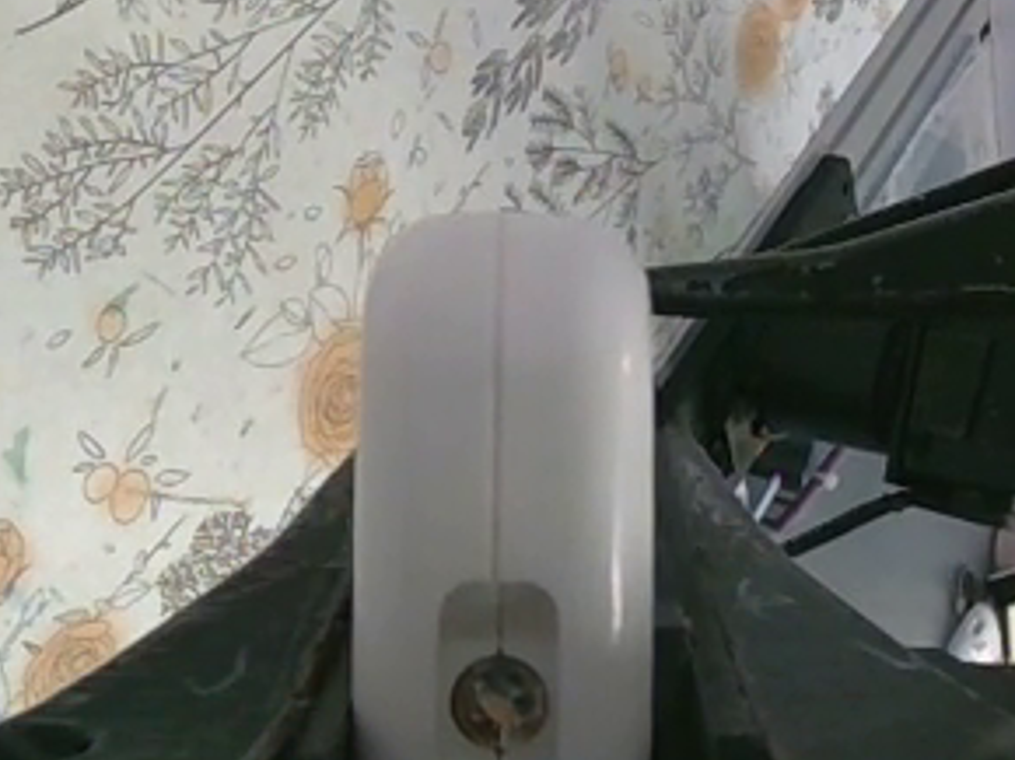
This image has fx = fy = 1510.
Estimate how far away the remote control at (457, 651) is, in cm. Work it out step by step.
Real size: about 1.6 cm
Opposite edges: (351, 651), (652, 651)
Size in pixels = 652 - 351 = 301 px
Distance = focal length * real size / size in pixels = 1510 * 1.6 / 301 = 8.0 cm
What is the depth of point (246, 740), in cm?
7.7
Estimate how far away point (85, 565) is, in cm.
34.2
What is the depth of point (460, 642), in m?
0.081
